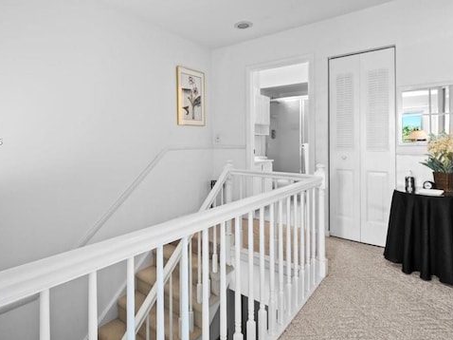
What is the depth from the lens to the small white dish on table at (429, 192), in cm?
236.3
